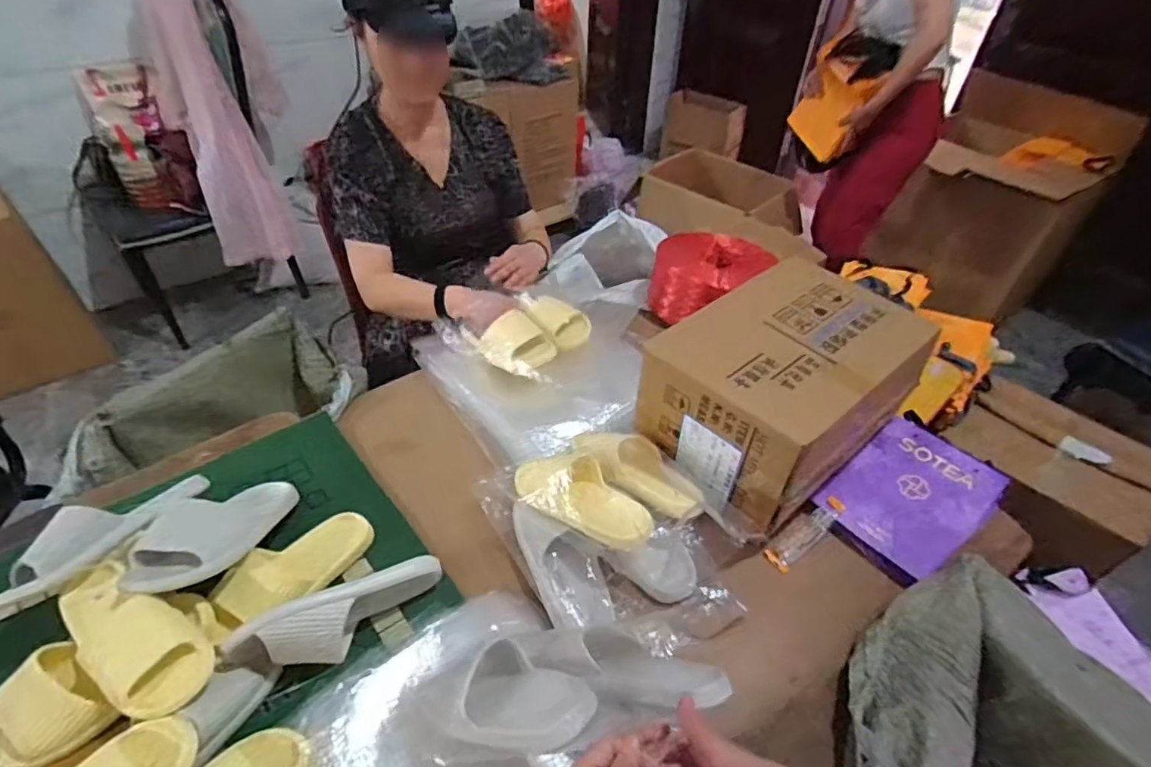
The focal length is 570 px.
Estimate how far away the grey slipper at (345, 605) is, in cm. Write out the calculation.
Edges: (221, 652), (443, 573)
Physical size across the line of sight ≈ 30.0 cm
Apparent size = sqrt((443 - 221)^2 + (652 - 573)^2) = 236 px
Depth = focal length * physical size / apparent size = 570 * 30.0 / 236 = 72.5 cm
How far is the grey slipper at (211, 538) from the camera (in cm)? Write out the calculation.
Edges: (125, 568), (299, 498)
Physical size across the line of sight ≈ 25.4 cm
Apparent size = sqrt((299 - 125)^2 + (568 - 498)^2) = 188 px
Depth = focal length * physical size / apparent size = 570 * 25.4 / 188 = 77.0 cm
